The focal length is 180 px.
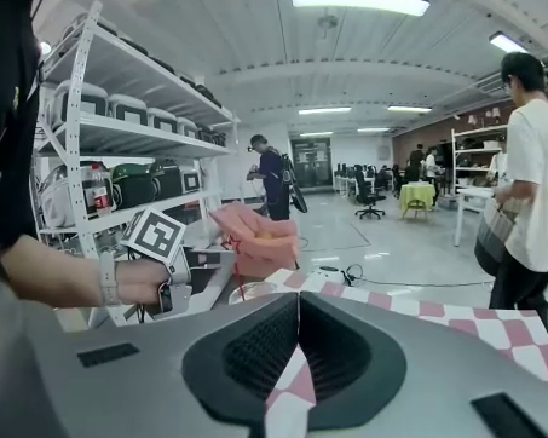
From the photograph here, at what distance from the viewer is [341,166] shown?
4829mm

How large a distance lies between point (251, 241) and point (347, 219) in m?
2.757

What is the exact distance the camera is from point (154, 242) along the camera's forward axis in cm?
24.2

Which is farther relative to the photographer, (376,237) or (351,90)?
(351,90)

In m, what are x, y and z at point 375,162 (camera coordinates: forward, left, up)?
(4.641, -2.940, 1.628)

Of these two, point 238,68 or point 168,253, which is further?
point 238,68

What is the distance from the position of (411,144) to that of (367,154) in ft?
4.801

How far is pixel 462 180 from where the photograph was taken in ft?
9.677

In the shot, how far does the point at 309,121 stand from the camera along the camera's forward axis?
466.7 centimetres

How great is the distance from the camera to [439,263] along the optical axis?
1577 millimetres

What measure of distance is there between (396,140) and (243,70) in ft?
16.209

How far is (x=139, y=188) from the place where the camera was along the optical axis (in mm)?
975

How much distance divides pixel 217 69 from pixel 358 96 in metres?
3.237

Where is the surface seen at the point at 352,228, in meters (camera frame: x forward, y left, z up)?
(3.137, -1.428, -0.182)

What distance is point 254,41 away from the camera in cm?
180.7

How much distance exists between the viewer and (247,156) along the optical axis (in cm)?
516.6

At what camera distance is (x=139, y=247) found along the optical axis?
22.5cm

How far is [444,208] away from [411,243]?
7.892ft

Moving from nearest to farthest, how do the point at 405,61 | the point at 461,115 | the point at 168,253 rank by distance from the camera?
1. the point at 168,253
2. the point at 405,61
3. the point at 461,115

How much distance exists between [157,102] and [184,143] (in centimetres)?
56.6

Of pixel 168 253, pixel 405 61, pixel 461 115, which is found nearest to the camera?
pixel 168 253

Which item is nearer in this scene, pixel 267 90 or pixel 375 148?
pixel 267 90

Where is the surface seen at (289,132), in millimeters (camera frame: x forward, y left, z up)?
(4809, -405, 2446)
